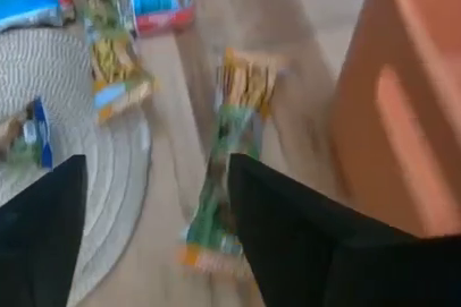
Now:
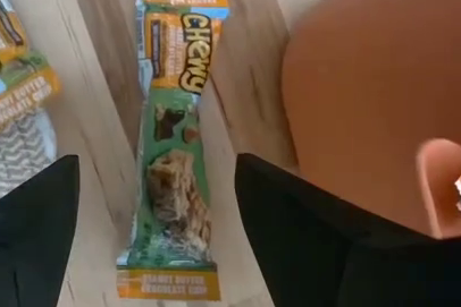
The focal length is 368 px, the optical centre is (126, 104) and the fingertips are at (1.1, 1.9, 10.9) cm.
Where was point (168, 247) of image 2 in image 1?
[219, 229]
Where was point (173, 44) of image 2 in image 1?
[238, 79]
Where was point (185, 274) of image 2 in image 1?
[229, 257]
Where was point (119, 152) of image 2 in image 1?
[193, 156]
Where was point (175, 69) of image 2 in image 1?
[237, 94]
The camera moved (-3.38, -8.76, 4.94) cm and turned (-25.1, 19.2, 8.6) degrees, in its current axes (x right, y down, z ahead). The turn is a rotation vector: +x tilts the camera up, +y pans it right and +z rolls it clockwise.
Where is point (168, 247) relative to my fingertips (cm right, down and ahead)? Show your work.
Same point in image 1: (219, 229)
Lens distortion: small
With the camera's turn undone = (219, 229) rotated by (25.1, -19.2, -8.6) degrees = (95, 56)
Shift in y = 56 - 247 = -191 px
Pixels from centre = 56 - 104 = -48 px
Depth = (focal length * move down - pixels from centre * move ahead) / shift = (368 * (-8.76) - (-48) * 4.94) / (-191) = (-3223.68 - (-237.12)) / (-191) = -2986.56 / (-191) = 15.6 cm
Right of the camera = (x - centre x) * depth / focal length = (168 - 126) * 15.6 / 368 = 1.8 cm
Down from the camera = (y - centre y) * depth / focal length = (247 - 104) * 15.6 / 368 = 6.1 cm
From the fingertips = (right, down, depth) - fingertips = (1.8, 6.1, 15.6) - (1.1, 1.9, 10.9) = (0.7, 4.2, 4.7) cm
Between the fingers? no
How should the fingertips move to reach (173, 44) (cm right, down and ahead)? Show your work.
Same point in image 1: (238, 79)
Lens distortion: small
With the camera's turn undone = (238, 79) rotated by (25.1, -19.2, -8.6) degrees = (98, -105)
Shift in y = -105 - 44 = -149 px
Pixels from centre = -105 - 104 = -209 px
Depth = (focal length * move down - pixels from centre * move ahead) / shift = (368 * (-8.76) - (-209) * 4.94) / (-149) = (-3223.68 - (-1032.46)) / (-149) = -2191.22 / (-149) = 14.7 cm
Right of the camera = (x - centre x) * depth / focal length = (173 - 126) * 14.7 / 368 = 1.9 cm
Down from the camera = (y - centre y) * depth / focal length = (44 - 104) * 14.7 / 368 = -2.4 cm
From the fingertips = (right, down, depth) - fingertips = (1.9, -2.4, 14.7) - (1.1, 1.9, 10.9) = (0.8, -4.3, 3.8) cm
Between the fingers? no
